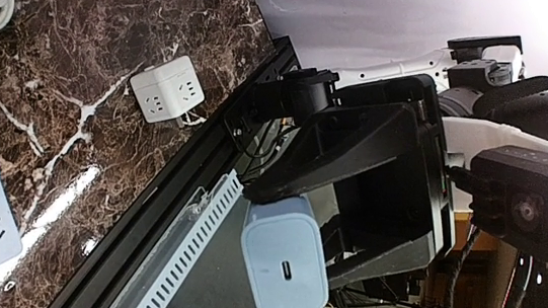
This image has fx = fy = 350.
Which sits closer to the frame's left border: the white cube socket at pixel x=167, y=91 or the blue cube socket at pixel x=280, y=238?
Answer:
the white cube socket
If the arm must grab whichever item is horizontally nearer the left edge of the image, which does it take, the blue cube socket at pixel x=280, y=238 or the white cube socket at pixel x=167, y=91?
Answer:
the white cube socket
